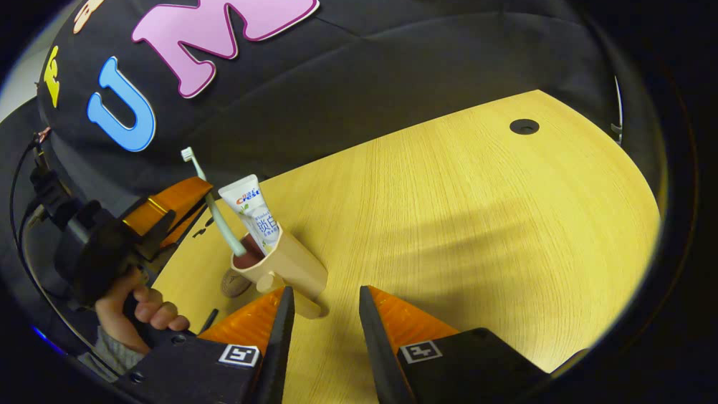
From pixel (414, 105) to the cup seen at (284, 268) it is 15.6 in.
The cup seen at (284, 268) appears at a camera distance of 8.0 in.
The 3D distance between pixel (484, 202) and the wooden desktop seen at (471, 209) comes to 0.8 in.
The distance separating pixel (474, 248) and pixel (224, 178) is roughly 25.8 in.
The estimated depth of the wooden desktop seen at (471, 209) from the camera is 9.3 in.
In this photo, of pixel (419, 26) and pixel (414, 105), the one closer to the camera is pixel (419, 26).
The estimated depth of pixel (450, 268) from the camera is 7.8 in.
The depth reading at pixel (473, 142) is 12.3 in.
